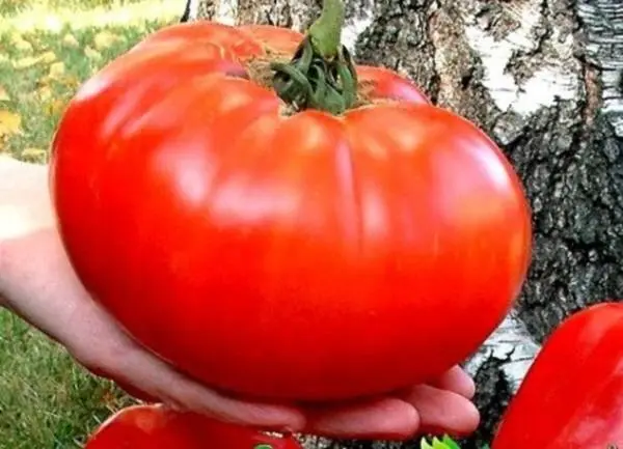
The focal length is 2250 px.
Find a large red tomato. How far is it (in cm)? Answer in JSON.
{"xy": [283, 222], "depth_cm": 75.3}
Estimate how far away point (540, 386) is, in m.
0.840
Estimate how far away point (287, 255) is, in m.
0.753
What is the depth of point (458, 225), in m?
0.766
